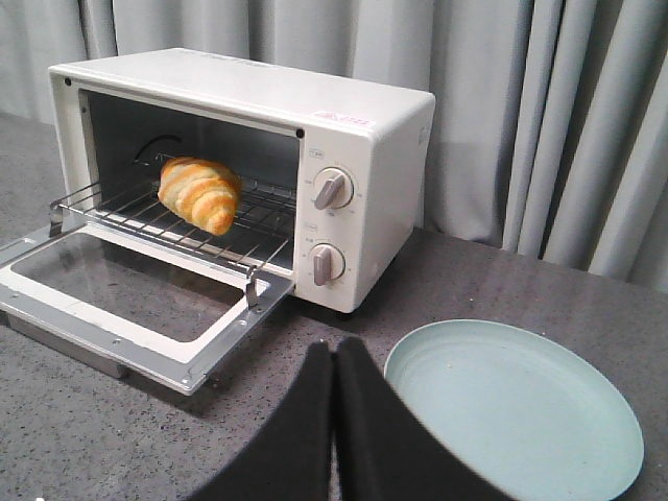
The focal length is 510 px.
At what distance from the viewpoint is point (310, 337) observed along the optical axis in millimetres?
501

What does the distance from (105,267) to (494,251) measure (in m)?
0.491

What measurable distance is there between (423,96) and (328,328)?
268 mm

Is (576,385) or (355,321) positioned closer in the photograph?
(576,385)

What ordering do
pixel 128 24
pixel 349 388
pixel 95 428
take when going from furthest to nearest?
pixel 128 24, pixel 95 428, pixel 349 388

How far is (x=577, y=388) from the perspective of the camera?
1.495 feet

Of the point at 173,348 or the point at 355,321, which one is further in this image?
the point at 355,321

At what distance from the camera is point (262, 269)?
1.730 ft

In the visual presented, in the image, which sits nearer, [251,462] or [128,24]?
[251,462]

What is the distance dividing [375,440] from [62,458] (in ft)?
1.213

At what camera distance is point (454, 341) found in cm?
50.3

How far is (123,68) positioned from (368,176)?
314 millimetres

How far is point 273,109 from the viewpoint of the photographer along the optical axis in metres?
0.457

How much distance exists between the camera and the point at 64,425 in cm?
38.5

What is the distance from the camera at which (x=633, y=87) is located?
1.923 ft

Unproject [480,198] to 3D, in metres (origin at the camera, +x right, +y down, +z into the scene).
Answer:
(0.200, -0.057, 0.719)

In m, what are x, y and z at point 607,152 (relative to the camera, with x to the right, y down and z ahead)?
(0.324, -0.104, 0.619)

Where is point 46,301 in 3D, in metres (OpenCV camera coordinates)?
(-0.260, 0.055, 0.460)

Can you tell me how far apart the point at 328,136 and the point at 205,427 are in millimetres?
254

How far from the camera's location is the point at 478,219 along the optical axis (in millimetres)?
735

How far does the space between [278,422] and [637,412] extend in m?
0.477

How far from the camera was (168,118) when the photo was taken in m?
0.666

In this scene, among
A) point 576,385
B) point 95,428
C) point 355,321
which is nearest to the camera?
point 95,428
